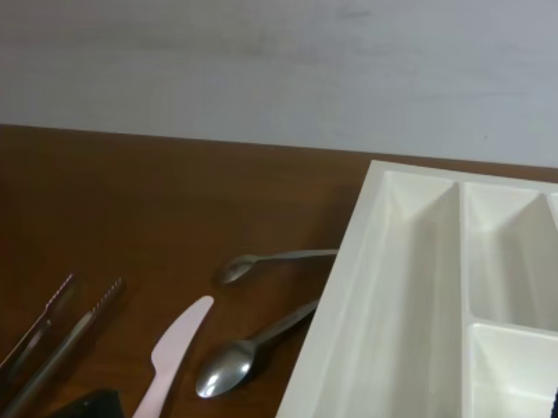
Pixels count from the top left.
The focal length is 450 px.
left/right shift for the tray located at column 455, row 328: 7.5 cm to the right.
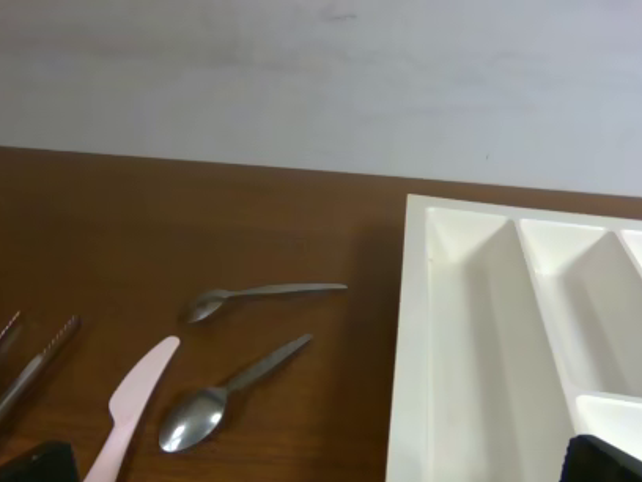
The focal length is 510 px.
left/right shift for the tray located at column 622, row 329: 22.2 cm to the right.
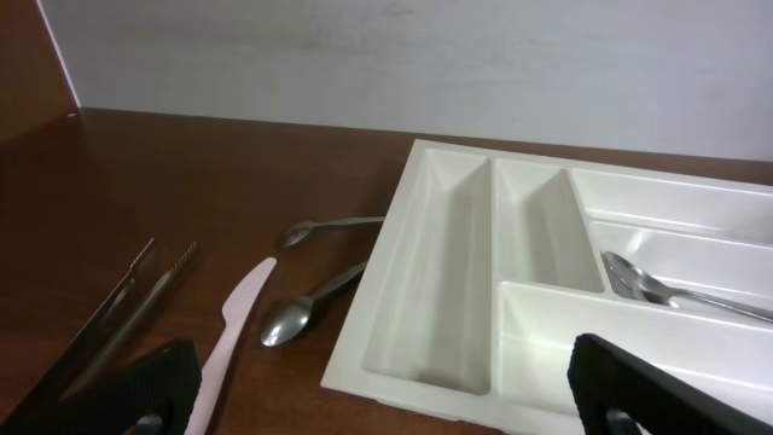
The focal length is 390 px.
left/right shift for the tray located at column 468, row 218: 8.8 cm to the right.
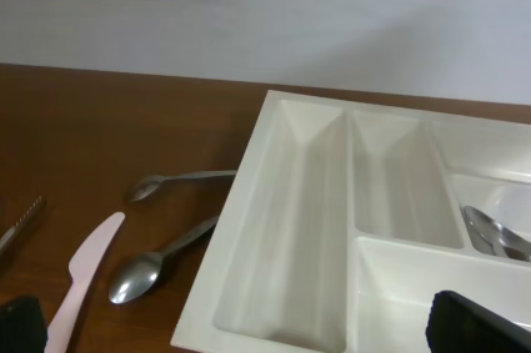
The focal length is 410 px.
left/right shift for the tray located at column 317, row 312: 5.5 cm to the right.
